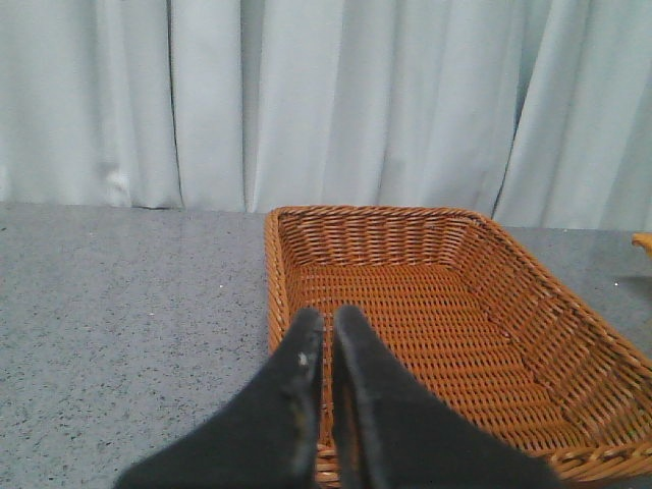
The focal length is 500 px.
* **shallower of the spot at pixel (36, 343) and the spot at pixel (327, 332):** The spot at pixel (327, 332)
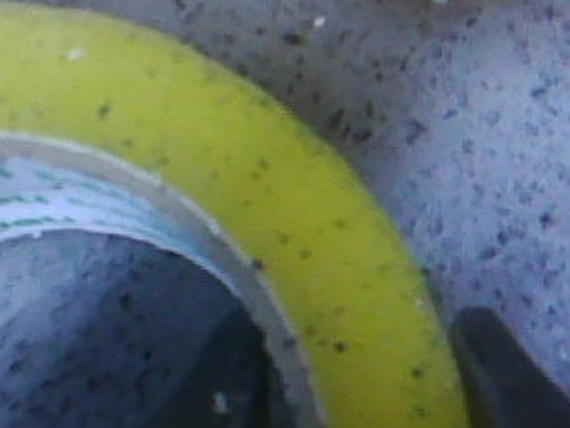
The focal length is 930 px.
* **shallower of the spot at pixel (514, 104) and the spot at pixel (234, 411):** The spot at pixel (234, 411)
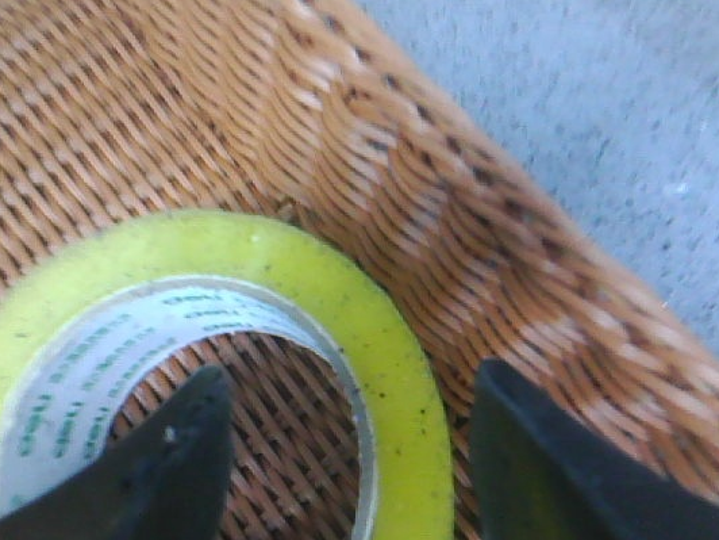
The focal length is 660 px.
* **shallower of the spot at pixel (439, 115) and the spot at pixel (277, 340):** The spot at pixel (439, 115)
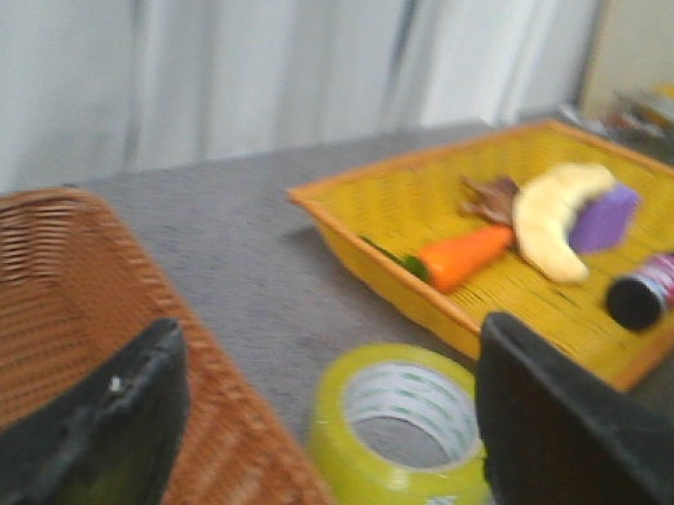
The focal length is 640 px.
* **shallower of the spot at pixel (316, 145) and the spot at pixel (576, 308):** The spot at pixel (576, 308)
